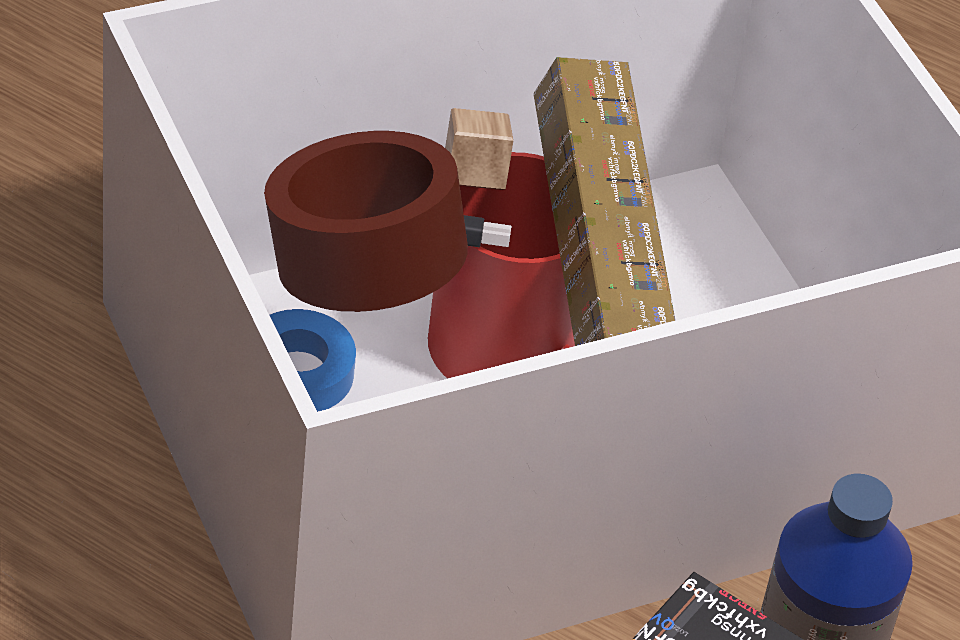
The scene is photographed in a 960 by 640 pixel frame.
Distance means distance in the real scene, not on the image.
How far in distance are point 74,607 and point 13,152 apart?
34.4 cm

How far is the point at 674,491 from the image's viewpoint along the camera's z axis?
1.52m

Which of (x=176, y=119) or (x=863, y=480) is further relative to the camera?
(x=176, y=119)

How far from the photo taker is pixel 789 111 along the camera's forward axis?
5.621 feet

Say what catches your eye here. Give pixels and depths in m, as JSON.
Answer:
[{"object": "box", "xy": [601, 199], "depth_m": 1.574}]

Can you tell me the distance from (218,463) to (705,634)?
33.8 cm

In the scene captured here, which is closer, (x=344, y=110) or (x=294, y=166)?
(x=294, y=166)

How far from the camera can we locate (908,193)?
1602mm

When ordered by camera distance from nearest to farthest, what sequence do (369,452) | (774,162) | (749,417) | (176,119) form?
(369,452) < (749,417) < (176,119) < (774,162)

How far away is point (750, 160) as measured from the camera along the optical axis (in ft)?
5.83

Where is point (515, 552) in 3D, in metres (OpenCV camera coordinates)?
(0.018, 0.118, 1.501)

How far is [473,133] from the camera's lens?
1598 millimetres

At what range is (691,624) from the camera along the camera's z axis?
1.30m

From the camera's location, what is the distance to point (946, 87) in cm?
189.4

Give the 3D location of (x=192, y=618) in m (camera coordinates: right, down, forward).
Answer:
(-0.151, 0.156, 1.553)

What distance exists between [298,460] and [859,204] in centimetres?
42.4

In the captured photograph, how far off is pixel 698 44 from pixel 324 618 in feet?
1.49

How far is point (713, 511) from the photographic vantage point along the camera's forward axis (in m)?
1.55
